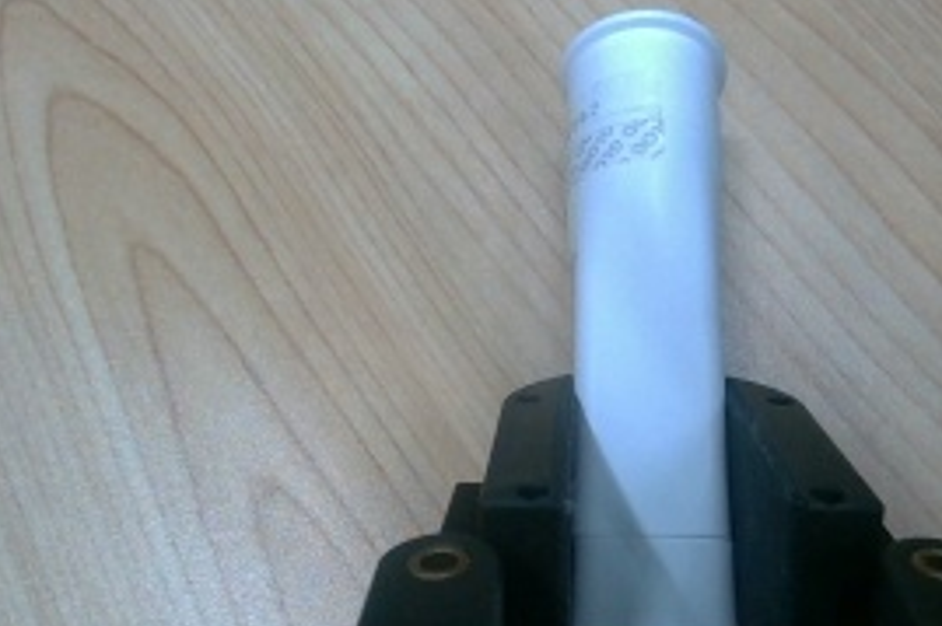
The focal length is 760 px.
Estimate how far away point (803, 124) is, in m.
0.137
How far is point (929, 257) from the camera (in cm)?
12.7
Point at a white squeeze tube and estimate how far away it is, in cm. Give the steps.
Pixel: (639, 368)
Edge pixels: (577, 327), (720, 324)
Apparent size = sqrt((720 - 577)^2 + (327 - 324)^2) = 143 px
Real size: about 1.8 cm
Distance = focal length * real size / apparent size = 760 * 1.8 / 143 = 9.6 cm
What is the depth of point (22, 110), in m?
0.138
